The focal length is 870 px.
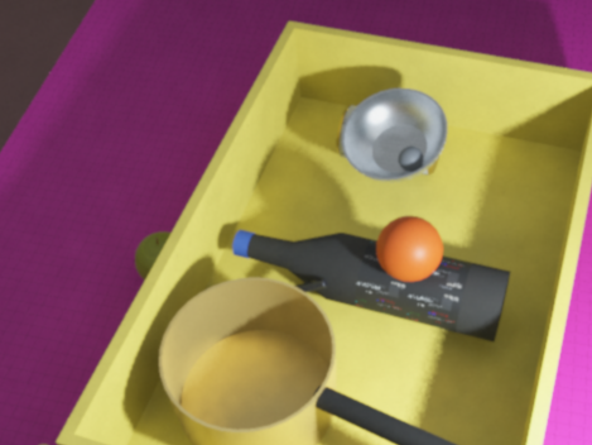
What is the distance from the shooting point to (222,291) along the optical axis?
0.892m

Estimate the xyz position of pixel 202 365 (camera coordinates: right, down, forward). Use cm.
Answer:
(-10.0, 15.3, 93.2)

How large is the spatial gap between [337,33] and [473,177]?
0.811 feet

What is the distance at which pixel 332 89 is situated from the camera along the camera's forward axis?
1158 millimetres

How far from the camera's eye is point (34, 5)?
2657mm

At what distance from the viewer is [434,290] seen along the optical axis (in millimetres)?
892

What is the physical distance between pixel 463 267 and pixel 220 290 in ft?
0.830

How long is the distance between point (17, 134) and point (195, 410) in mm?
506

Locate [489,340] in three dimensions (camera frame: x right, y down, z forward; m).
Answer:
(0.202, 0.124, 0.908)

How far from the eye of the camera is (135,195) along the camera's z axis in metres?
1.102

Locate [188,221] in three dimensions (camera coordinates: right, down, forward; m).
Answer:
(-0.112, -0.001, 0.912)

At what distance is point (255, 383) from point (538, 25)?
2.259ft

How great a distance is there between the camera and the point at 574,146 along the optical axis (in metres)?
1.087

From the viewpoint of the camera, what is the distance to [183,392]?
91.3 centimetres

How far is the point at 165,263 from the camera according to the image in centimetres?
87.9

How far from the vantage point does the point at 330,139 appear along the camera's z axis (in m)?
1.135
